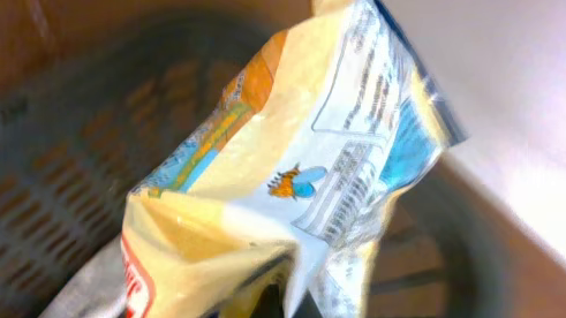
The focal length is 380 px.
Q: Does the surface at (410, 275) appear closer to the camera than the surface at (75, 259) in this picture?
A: Yep.
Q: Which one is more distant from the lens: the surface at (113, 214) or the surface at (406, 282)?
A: The surface at (113, 214).
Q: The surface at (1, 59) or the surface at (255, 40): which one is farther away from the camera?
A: The surface at (1, 59).
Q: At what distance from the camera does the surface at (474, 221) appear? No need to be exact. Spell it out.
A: Twenty-four centimetres.
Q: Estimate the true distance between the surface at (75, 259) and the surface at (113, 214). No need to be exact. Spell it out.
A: Six centimetres.
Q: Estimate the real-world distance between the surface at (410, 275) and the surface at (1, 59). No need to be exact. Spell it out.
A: Fifty-two centimetres.
